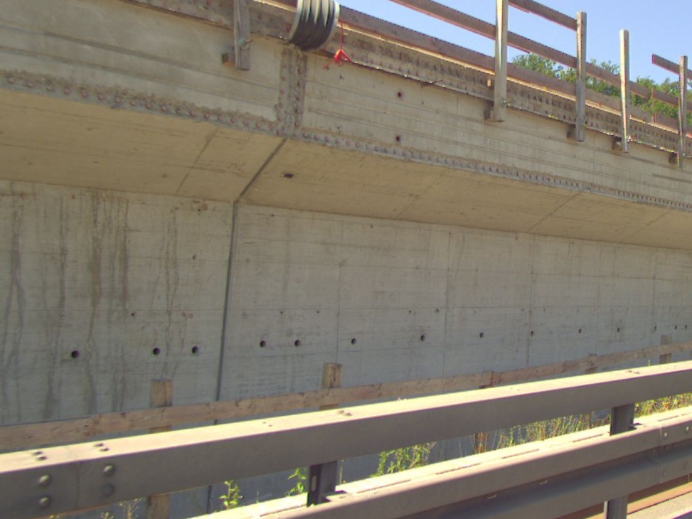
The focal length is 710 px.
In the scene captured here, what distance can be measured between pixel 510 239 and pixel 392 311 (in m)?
2.37

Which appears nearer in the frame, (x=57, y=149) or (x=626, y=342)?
(x=57, y=149)

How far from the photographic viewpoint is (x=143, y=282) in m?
7.23

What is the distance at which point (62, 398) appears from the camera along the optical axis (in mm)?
6822

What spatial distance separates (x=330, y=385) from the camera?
847 centimetres

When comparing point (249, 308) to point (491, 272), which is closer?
point (249, 308)

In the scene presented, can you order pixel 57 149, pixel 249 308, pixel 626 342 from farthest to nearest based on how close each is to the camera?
pixel 626 342, pixel 249 308, pixel 57 149

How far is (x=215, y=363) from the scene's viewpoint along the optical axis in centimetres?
761

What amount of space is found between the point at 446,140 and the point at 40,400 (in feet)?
15.8

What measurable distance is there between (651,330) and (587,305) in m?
2.04

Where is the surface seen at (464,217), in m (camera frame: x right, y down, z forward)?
(1.60, -0.54, 9.43)

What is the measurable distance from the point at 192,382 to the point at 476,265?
168 inches

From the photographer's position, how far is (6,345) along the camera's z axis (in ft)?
21.6

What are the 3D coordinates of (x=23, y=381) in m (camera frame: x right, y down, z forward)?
(-2.82, 1.04, 6.65)

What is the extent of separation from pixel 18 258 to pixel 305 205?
290 centimetres

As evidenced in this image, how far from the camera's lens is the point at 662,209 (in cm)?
1096

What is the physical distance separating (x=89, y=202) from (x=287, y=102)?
2.04 meters

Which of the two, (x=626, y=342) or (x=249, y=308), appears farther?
(x=626, y=342)

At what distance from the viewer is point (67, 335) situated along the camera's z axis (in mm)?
6847

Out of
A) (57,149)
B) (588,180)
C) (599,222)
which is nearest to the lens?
(57,149)

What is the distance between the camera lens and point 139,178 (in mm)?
6972

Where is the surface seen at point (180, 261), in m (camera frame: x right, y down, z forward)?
(-1.65, 0.03, 7.44)

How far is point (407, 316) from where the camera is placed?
912 centimetres
